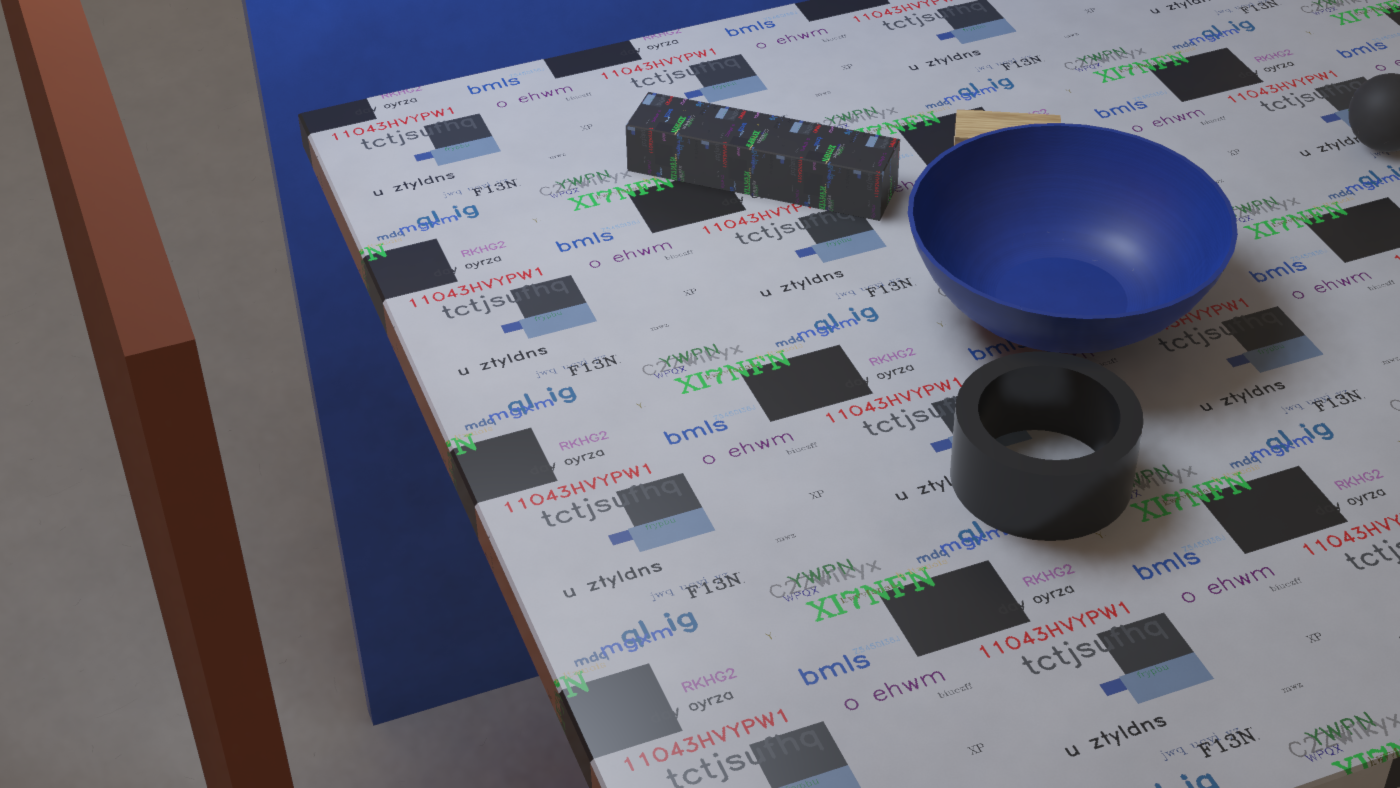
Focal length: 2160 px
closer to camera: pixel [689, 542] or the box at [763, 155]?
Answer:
Pixel [689, 542]
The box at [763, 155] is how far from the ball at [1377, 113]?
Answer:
1.3 feet
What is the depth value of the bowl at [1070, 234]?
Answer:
4.4 feet
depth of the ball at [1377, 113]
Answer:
4.5 feet
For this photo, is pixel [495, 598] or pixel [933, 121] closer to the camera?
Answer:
Pixel [933, 121]
